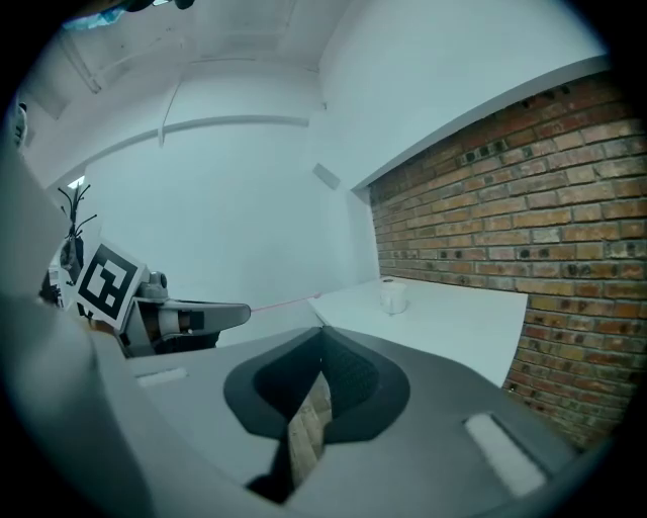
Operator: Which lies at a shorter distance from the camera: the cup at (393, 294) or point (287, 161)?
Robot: the cup at (393, 294)
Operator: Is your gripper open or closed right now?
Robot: Closed, with the fingertips together.
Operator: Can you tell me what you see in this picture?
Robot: I see my gripper in front of a white table with a small white cup-like object on it, another gripper with a square marker on the left, white walls, and a brick wall on the right.
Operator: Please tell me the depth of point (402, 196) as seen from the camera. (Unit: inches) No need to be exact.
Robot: approx. 32 inches
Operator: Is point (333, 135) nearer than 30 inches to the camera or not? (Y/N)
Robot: N
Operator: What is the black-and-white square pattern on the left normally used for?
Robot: It is a marker that helps cameras track an object's position and orientation.
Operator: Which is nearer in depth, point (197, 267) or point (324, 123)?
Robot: point (197, 267)
